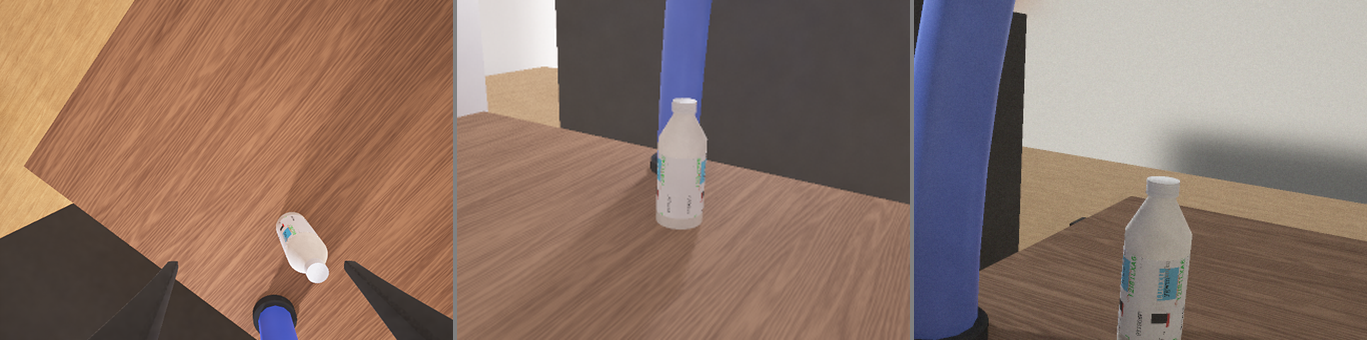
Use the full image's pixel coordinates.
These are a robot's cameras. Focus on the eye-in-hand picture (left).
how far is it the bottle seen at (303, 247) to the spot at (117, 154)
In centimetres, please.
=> 37.1 cm
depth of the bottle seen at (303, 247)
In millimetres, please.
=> 382 mm
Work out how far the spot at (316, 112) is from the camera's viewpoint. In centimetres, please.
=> 47.0 cm
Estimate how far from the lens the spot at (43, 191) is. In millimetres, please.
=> 1390 mm
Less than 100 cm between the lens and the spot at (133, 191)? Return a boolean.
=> True
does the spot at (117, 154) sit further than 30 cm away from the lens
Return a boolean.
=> True
